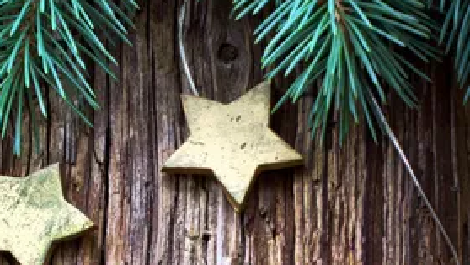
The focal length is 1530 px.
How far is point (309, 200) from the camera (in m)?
0.559
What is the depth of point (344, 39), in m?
0.511
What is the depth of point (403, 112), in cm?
56.2
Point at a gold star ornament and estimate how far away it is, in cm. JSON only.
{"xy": [231, 142], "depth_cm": 55.6}
